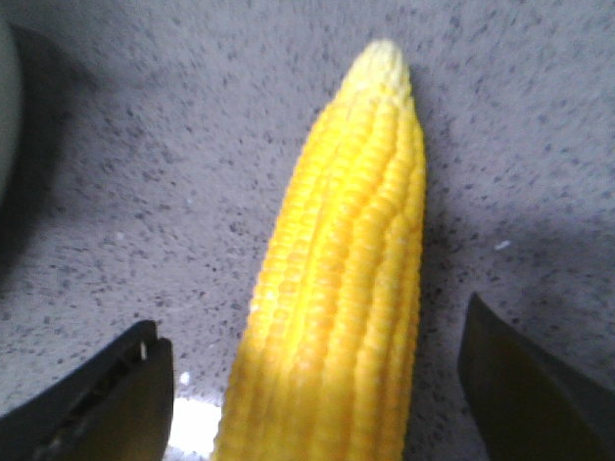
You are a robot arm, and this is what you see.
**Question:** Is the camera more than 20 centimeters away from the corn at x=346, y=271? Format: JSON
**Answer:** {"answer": false}

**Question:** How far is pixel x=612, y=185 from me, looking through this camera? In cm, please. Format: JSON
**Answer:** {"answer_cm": 16.6}

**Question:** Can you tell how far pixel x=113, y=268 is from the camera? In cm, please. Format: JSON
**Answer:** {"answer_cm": 19.9}

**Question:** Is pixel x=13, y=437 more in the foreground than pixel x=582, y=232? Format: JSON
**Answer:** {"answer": true}

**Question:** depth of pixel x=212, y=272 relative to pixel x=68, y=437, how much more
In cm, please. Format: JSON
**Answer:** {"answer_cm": 11.9}

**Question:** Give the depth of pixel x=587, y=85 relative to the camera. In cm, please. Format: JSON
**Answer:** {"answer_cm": 17.8}

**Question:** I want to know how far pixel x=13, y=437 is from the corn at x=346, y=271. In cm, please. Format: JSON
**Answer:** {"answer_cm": 8.3}

